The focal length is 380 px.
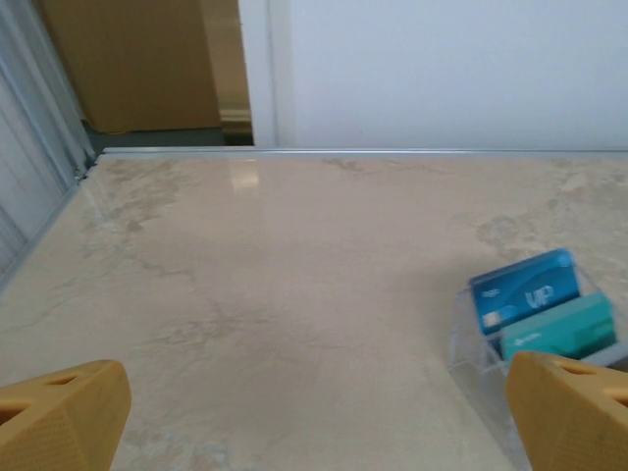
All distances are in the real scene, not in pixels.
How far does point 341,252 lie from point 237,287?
0.105 meters

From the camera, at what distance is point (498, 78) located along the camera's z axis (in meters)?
0.526

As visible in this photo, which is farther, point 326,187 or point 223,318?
point 326,187

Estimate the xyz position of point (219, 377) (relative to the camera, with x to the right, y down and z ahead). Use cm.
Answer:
(-6.8, 10.7, 28.3)

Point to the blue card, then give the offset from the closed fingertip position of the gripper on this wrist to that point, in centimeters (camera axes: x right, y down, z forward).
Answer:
[524,293], offset (14.7, 0.8, 16.8)

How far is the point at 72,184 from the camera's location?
50.0 cm

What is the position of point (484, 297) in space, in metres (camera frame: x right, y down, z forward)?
(0.117, 0.043, 0.255)

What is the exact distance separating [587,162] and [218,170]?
0.472 meters

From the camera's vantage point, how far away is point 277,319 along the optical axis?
0.320 meters

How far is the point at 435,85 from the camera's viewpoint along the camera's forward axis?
0.536m

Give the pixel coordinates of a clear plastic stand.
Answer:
(473, 355)

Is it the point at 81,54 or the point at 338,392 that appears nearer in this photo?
the point at 338,392

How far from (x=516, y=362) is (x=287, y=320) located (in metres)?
0.243

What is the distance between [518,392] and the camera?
3.52 inches

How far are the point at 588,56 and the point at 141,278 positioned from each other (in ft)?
2.009

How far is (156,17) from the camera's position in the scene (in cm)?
165.4

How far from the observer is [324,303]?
0.331 m

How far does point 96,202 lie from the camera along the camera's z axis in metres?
0.436

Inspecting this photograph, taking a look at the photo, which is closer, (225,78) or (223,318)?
(223,318)
